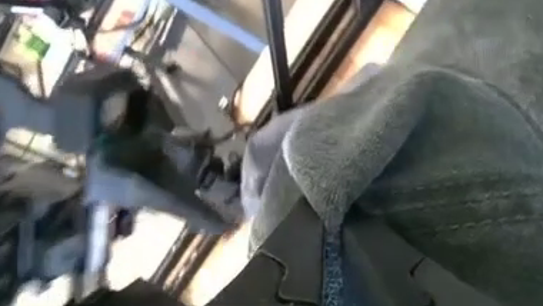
Check which of the hat at (520, 152) and the spot at pixel (95, 218) is farther from the camera.
a. the spot at pixel (95, 218)
b. the hat at (520, 152)
Answer: a. the spot at pixel (95, 218)
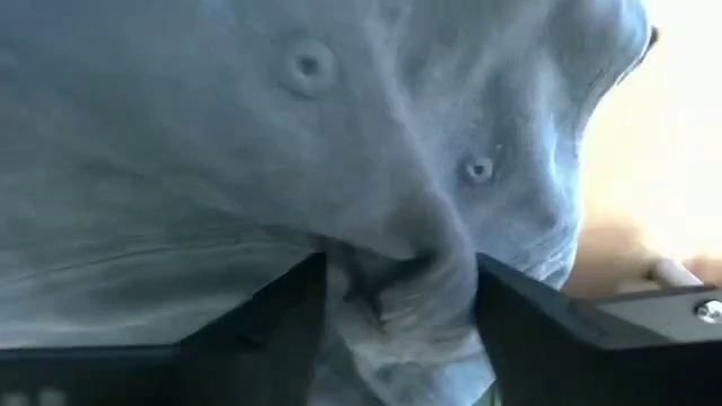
Check which of the spot at pixel (225, 60) and the spot at pixel (45, 373) is farther from the camera.
a. the spot at pixel (45, 373)
b. the spot at pixel (225, 60)
Answer: b. the spot at pixel (225, 60)
